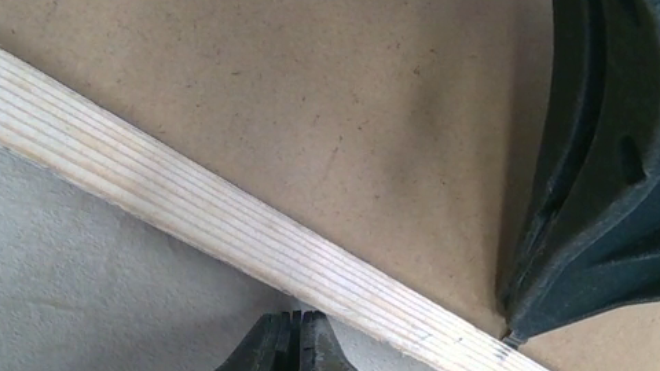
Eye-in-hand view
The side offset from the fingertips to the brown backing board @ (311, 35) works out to 0.4 centimetres to the right.
